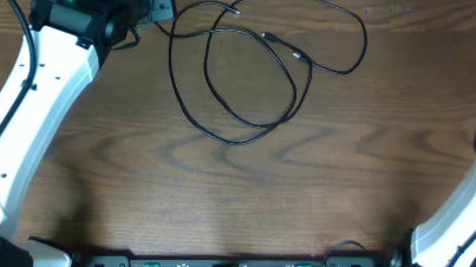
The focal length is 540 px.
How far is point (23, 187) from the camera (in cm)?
44.9
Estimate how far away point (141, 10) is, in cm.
62.2
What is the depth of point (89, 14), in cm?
49.3
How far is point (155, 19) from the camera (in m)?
0.67
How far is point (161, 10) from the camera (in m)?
0.67
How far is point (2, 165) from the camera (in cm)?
42.7
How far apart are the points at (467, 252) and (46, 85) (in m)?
0.51
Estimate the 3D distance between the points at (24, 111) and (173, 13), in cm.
26.9
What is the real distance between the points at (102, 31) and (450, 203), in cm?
45.5
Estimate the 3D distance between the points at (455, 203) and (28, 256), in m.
0.47
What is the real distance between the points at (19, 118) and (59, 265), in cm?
29.0
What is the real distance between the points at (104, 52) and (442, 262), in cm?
47.4
